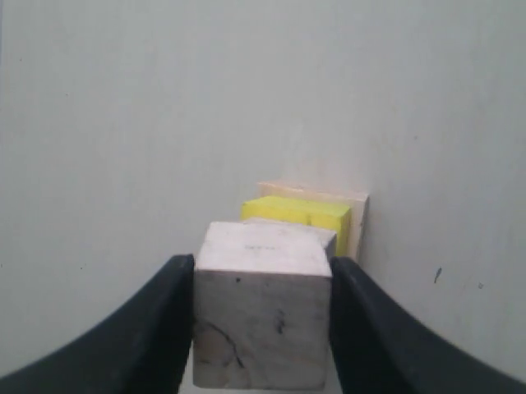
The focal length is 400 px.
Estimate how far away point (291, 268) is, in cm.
10.8
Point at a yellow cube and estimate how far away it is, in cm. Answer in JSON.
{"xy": [325, 215], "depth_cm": 22.5}
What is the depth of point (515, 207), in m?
0.317
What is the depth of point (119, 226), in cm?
42.4
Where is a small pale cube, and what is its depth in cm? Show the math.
Location: (261, 282)
Edges: (194, 304), (328, 307)
Span in pixels = √((328 − 194)² + (307 − 304)²) = 134 px
True span ≈ 3.6 cm
Depth = focal length × true span / span in pixels = 400 × 3.6 / 134 = 10.7 cm
